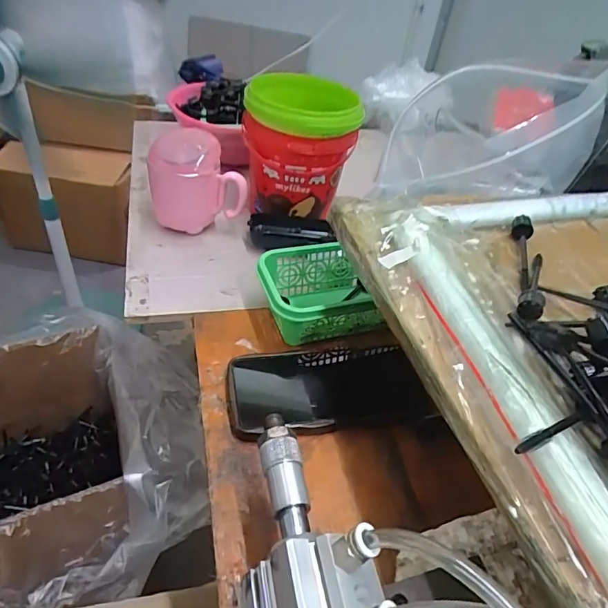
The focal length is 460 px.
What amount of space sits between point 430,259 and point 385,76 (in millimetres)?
707

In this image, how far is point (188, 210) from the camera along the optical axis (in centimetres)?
53.8

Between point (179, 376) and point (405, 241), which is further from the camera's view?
point (179, 376)

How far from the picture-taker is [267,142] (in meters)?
0.506

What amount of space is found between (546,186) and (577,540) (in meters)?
0.358

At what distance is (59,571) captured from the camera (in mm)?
578

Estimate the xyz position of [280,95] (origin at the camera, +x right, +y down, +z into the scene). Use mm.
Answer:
(-28, -248, 549)

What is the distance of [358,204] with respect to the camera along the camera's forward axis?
0.377m

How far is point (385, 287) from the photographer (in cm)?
30.1

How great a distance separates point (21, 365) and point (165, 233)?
0.383 m

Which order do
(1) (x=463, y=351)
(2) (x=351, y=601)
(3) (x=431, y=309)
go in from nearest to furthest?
(2) (x=351, y=601) → (1) (x=463, y=351) → (3) (x=431, y=309)

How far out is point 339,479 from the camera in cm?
35.1

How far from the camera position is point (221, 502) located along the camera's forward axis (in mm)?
318

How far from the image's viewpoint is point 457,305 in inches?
10.78

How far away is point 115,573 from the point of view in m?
0.535

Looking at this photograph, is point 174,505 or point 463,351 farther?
point 174,505

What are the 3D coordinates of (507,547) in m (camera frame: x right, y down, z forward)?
(0.116, 0.139, 0.264)

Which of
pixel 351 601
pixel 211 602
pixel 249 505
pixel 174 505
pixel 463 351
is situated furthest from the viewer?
pixel 174 505

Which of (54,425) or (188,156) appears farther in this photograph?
(54,425)

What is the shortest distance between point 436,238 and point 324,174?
9.45 inches

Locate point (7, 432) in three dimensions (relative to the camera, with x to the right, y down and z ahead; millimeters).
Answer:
(-526, 228, 817)

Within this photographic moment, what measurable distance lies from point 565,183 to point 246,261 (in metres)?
0.348

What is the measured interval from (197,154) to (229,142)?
0.464 feet
